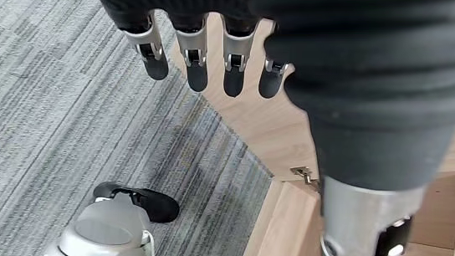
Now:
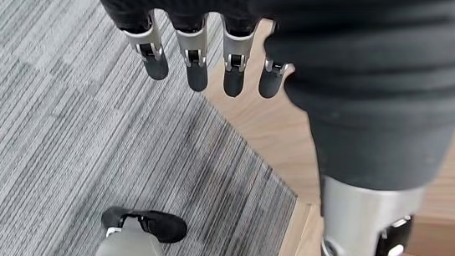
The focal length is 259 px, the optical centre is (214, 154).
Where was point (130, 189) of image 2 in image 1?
[94, 157]
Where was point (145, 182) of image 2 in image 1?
[110, 151]
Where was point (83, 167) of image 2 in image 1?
[44, 130]
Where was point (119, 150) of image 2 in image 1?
[83, 115]
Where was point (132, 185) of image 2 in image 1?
[96, 153]
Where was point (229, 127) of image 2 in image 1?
[203, 101]
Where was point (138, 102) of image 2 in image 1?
[107, 68]
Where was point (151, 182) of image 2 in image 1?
[118, 151]
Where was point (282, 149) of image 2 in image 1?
[253, 119]
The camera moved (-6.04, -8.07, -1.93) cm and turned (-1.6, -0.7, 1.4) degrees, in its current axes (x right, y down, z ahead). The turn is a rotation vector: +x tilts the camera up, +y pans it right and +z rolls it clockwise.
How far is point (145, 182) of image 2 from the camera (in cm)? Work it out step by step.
In image 1: (110, 151)
Lens distortion: small
With the camera's turn undone = (110, 151) rotated by (1.6, 0.7, -1.4) degrees = (113, 146)
Parallax in y = 146 − 182 = -36 px
Pixels from centre = 146 − 154 = -8 px
Depth = (focal length × move down − pixels from centre × move ahead) ÷ parallax = (259 × (-8.07) − (-8) × (-1.93)) ÷ (-36) = (-2090.13 − 15.44) ÷ (-36) = -2105.57 ÷ (-36) = 58.5 cm
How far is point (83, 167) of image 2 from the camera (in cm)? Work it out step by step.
In image 1: (44, 130)
Lens distortion: small
With the camera's turn undone = (44, 130) rotated by (1.6, 0.7, -1.4) degrees = (47, 127)
Parallax in y = 127 − 167 = -40 px
Pixels from centre = 127 − 154 = -27 px
Depth = (focal length × move down − pixels from centre × move ahead) ÷ parallax = (259 × (-8.07) − (-27) × (-1.93)) ÷ (-40) = (-2090.13 − 52.11) ÷ (-40) = -2142.24 ÷ (-40) = 53.6 cm
